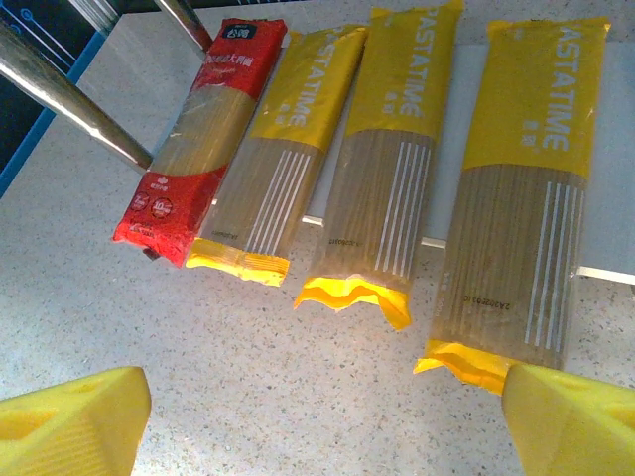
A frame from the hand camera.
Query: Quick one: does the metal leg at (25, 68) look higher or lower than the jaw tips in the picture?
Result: higher
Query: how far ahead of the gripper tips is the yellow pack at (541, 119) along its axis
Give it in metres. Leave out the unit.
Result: 0.215
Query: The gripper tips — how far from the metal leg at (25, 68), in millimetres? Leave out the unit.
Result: 343
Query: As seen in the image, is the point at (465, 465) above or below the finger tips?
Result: below
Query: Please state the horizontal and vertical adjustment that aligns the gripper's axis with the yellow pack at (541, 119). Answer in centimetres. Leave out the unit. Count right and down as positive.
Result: +15.5, -2.9
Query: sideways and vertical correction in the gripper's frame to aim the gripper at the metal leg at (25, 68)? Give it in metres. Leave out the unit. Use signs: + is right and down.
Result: -0.226, -0.061
